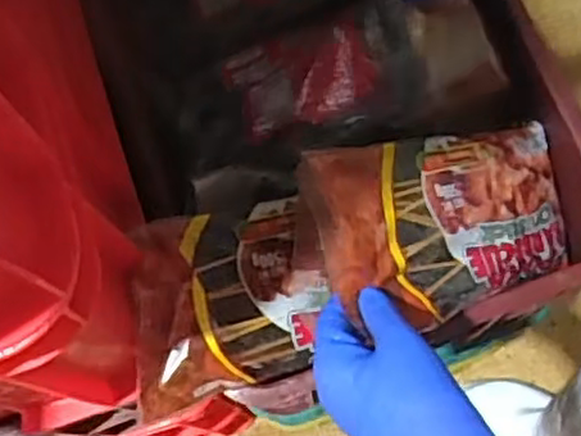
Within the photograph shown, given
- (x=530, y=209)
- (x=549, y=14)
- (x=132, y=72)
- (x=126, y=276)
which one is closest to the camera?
(x=126, y=276)

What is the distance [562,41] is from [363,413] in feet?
3.988

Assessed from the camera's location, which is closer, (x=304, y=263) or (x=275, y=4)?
(x=304, y=263)

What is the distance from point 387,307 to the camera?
1.681 ft

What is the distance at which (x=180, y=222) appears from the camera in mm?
603

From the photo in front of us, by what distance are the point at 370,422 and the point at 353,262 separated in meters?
0.107

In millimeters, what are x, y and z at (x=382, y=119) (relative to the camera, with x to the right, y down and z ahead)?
(77, -82, 675)

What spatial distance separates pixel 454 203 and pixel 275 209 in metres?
0.138

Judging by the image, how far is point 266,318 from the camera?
607 millimetres

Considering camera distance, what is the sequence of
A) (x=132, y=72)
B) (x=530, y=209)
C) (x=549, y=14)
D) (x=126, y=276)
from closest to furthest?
(x=126, y=276), (x=530, y=209), (x=132, y=72), (x=549, y=14)

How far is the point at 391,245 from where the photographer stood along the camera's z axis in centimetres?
54.9

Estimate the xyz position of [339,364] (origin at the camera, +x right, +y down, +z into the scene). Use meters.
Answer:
(0.029, 0.088, 0.486)

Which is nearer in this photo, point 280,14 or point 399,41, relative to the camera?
point 399,41

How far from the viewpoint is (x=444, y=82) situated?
26.77 inches

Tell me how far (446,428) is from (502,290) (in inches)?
8.55

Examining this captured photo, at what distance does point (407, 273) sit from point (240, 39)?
39.0 cm

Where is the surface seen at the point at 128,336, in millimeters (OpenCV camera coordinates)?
(-107, 78, 542)

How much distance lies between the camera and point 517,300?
0.630m

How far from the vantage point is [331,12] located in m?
0.842

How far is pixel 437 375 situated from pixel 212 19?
0.504 metres

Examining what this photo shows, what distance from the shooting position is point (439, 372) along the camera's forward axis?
458mm

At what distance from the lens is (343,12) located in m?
0.837

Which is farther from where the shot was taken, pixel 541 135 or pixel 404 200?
pixel 541 135
